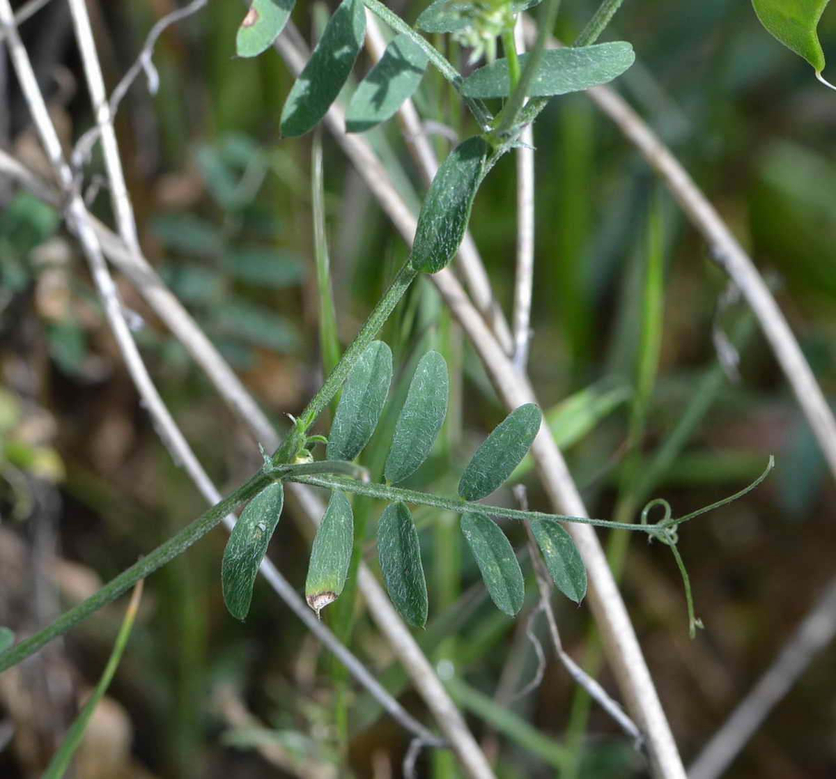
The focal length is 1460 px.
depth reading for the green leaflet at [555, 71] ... 12.6 centimetres
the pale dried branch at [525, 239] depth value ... 18.5 centimetres
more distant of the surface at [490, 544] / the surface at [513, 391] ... the surface at [513, 391]
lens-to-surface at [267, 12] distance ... 13.1 centimetres
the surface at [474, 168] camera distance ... 12.4 centimetres
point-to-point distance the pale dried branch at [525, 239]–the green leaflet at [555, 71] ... 6.0 centimetres
